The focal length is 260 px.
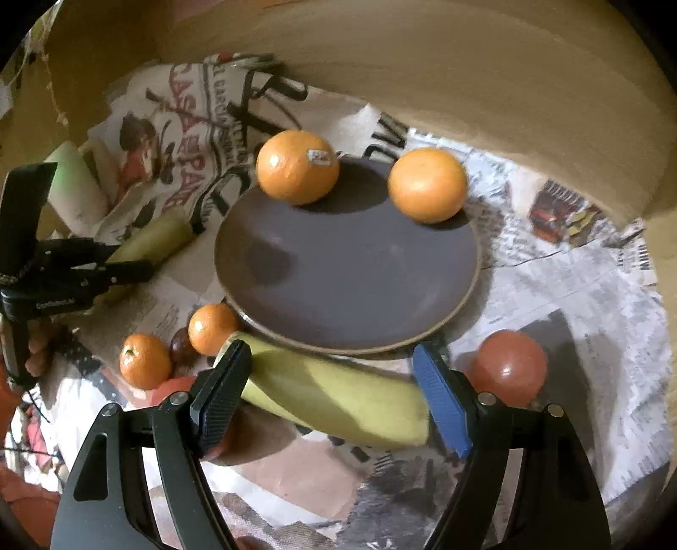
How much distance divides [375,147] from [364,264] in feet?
0.505

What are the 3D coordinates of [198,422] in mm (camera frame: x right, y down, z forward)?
(-39, 41, 61)

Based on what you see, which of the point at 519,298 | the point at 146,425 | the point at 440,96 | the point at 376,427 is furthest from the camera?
the point at 440,96

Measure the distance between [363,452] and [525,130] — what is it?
1.037ft

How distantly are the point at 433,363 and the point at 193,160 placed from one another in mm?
317

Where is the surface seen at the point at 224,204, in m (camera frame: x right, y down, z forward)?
(-0.106, -0.074, 0.235)

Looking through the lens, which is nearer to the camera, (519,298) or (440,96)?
(519,298)

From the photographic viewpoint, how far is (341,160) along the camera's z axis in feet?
0.775

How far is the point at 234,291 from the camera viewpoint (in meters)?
0.155

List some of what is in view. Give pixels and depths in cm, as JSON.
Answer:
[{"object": "round dark grey-purple ceramic plate", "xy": [351, 275], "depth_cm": 17.4}, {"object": "red tomato", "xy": [510, 366], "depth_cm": 10.1}, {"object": "small dark round fruit", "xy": [182, 345], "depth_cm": 14.1}, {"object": "small sticker", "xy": [319, 157], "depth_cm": 17.8}]

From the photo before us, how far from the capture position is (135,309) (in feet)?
0.564

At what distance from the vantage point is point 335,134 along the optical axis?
25.1 centimetres

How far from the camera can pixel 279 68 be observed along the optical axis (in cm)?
25.0

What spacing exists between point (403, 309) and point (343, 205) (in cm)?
11.0

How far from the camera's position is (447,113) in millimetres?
221

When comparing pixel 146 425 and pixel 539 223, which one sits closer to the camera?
pixel 146 425

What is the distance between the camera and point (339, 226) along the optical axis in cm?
20.3

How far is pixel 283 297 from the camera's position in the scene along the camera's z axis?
0.163 metres
